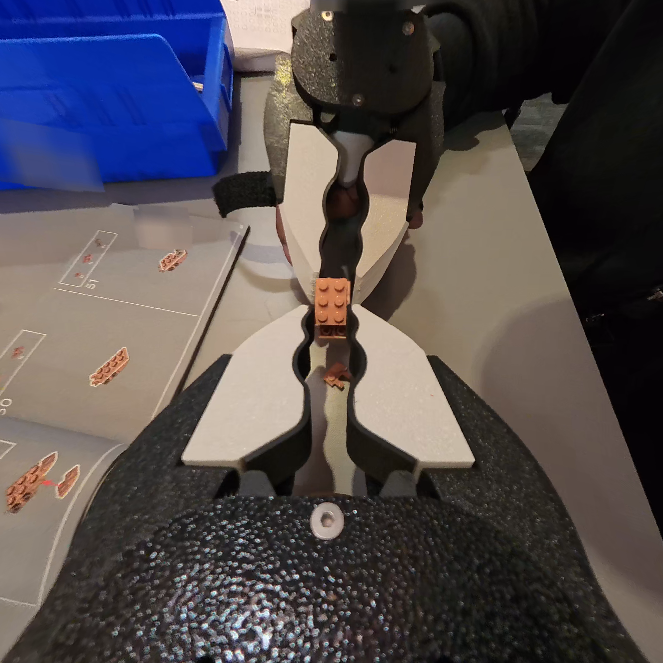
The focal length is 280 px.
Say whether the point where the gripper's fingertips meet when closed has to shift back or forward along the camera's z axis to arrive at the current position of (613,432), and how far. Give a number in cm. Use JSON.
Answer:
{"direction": "forward", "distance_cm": 3.1}

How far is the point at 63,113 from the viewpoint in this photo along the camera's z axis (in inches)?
7.97

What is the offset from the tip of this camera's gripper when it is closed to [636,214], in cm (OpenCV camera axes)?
(19.9, -6.5, 3.8)

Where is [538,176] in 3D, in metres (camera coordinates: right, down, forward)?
(0.202, -0.150, 0.271)

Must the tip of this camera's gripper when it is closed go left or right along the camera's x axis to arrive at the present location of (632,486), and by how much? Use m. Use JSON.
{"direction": "right", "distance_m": 0.175}

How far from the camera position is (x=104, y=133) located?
0.220 meters

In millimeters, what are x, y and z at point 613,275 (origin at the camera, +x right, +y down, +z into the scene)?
(194, -38, 191)

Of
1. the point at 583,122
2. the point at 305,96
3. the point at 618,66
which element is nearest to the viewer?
the point at 305,96

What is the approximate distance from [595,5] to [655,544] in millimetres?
385

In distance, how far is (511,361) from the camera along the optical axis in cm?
19.3

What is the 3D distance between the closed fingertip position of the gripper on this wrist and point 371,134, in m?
0.104

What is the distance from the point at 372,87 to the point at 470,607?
0.192m

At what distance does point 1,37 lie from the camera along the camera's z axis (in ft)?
0.965

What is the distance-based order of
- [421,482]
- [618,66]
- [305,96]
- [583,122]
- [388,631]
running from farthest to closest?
[583,122] > [618,66] > [305,96] > [421,482] > [388,631]

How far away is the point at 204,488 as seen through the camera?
0.188 ft

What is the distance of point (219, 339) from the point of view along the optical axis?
0.197 meters

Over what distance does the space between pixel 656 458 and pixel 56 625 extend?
0.256 m

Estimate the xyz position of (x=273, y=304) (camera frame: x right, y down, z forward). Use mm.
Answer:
(-44, -21, 210)

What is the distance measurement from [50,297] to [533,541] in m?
0.296

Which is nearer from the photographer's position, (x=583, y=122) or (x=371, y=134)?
(x=371, y=134)

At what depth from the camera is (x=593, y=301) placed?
20.5 centimetres

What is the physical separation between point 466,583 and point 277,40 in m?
0.489

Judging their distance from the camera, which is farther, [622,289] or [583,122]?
[583,122]

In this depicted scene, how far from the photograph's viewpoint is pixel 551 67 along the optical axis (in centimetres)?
26.4

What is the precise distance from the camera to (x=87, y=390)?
6.91 inches

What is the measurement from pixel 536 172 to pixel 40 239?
0.458m

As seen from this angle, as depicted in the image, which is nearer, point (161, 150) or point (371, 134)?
point (371, 134)
